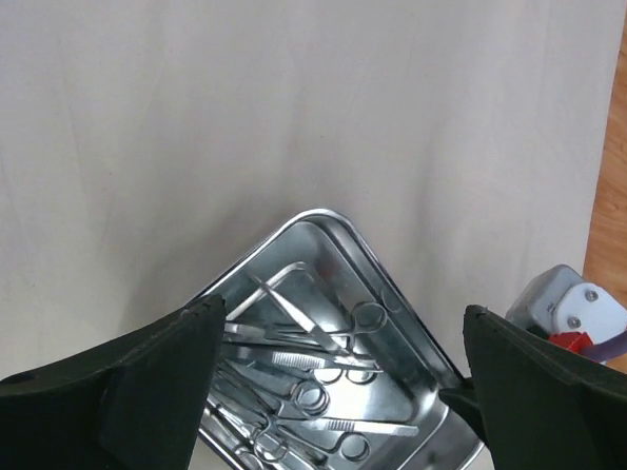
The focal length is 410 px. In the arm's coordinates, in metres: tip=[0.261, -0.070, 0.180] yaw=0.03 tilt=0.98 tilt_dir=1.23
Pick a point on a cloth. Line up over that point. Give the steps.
Cloth: pixel (170, 129)
Spot straight below the gripper: (235, 281)
Offset right in the image ~ -0.046 m
Offset up in the image ~ 0.100 m
Image right, in the arm's axes = (cos(yaw), sin(yaw)) = (cos(0.03), sin(0.03)) = (1.000, 0.030)
Image up, in the arm's axes = (-sin(yaw), cos(yaw)) = (-0.030, 1.000)
Move = offset right * image right + offset up * image up = -0.046 * (1.000, 0.030) + 0.100 * (-0.030, 1.000) = (-0.049, 0.099) m
New position = tip + move = (0.261, -0.070) + (-0.049, 0.099) = (0.212, 0.029) m
Distance to move = sqrt((-0.049)**2 + 0.099**2) = 0.110 m
Lined up already (within 0.02 m)? 0.110 >= 0.02, so no
